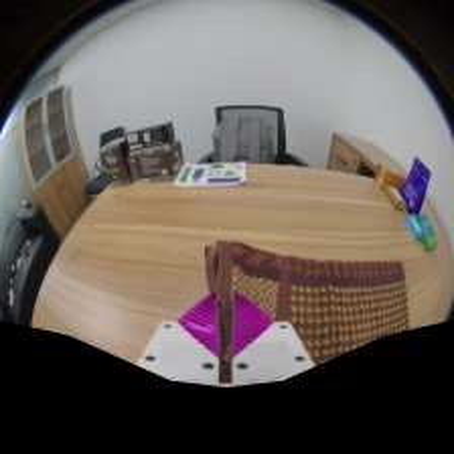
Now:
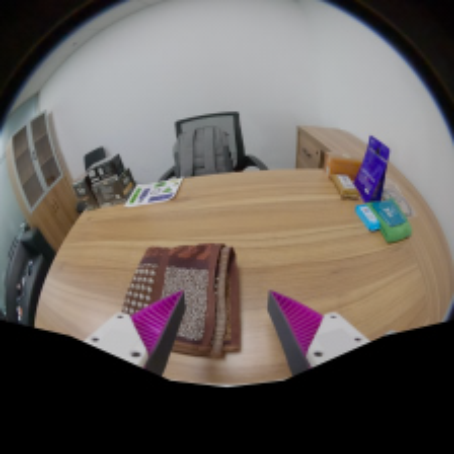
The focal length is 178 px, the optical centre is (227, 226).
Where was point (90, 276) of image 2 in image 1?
[130, 274]
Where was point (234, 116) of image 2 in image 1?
[278, 112]
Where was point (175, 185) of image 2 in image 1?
[238, 169]
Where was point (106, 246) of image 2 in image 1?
[154, 232]
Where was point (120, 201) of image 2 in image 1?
[166, 178]
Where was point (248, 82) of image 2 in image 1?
[286, 81]
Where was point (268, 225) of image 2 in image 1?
[355, 225]
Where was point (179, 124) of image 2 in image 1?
[219, 111]
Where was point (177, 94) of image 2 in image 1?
[212, 81]
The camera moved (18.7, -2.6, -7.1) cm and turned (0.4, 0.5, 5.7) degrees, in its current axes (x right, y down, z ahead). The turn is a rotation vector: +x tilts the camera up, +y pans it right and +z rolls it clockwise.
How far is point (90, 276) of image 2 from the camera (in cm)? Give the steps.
Same point in image 1: (130, 274)
Lens distortion: too large to triangulate
Depth by eye ~ 33.0 cm
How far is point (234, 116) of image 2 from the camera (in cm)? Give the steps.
Same point in image 1: (278, 112)
Lens distortion: too large to triangulate
Depth by eye ~ 95.5 cm
